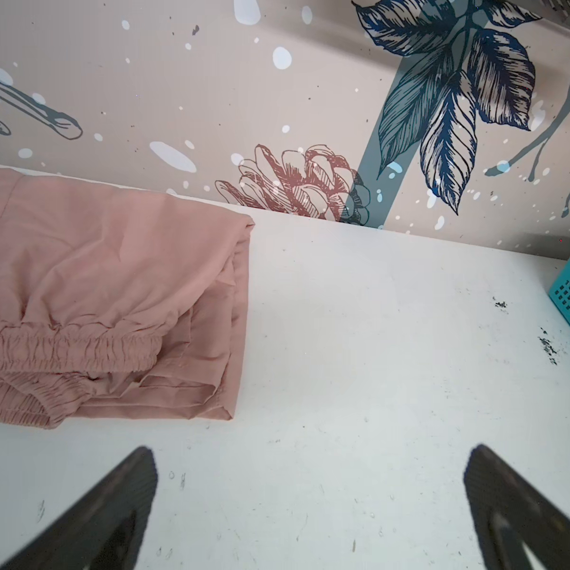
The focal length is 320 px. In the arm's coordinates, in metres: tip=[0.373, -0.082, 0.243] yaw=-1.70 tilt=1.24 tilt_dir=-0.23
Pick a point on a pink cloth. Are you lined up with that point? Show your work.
Pink cloth: at (62, 301)
Spot straight below the gripper: (224, 553)
Error right in the image ≈ -0.181 m
Error up in the image ≈ 0.167 m
Image right, in the arm's axes = (cos(yaw), sin(yaw)) = (cos(-1.70), sin(-1.70)) = (-0.129, -0.992)
Image up, in the arm's axes = (-sin(yaw), cos(yaw)) = (0.992, -0.129)
Move = error right × image right + error up × image up = -0.181 × (-0.129, -0.992) + 0.167 × (0.992, -0.129) = (0.189, 0.158) m
Target = tip + move = (0.373, -0.082) + (0.189, 0.158) = (0.562, 0.076) m
Distance to move = √(0.189² + 0.158²) = 0.246 m
Lined up (within 0.02 m)? 0.246 ≥ 0.02, so no
